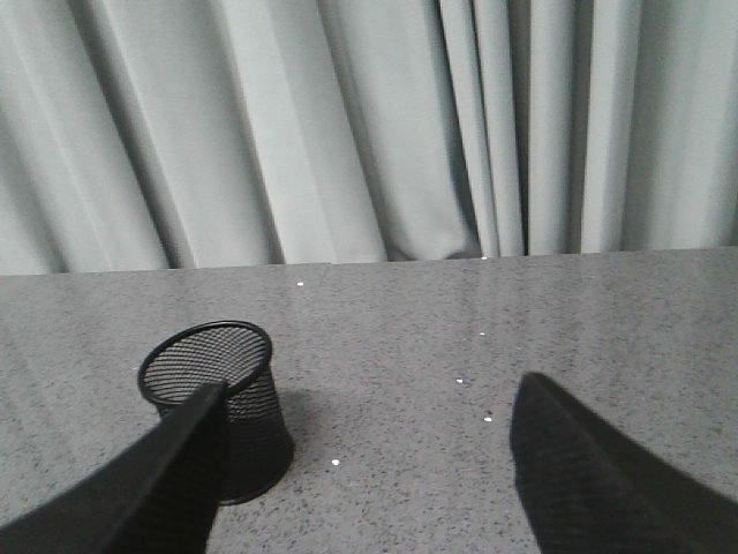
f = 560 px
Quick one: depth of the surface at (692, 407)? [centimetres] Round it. 42 centimeters.
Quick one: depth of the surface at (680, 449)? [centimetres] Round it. 39 centimeters.
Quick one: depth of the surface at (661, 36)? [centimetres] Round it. 56 centimeters.
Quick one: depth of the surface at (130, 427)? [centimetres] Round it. 47 centimeters.
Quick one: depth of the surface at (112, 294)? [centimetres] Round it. 68 centimeters.
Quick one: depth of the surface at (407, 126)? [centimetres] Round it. 64 centimeters.
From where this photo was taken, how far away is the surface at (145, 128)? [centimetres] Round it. 65 centimeters.
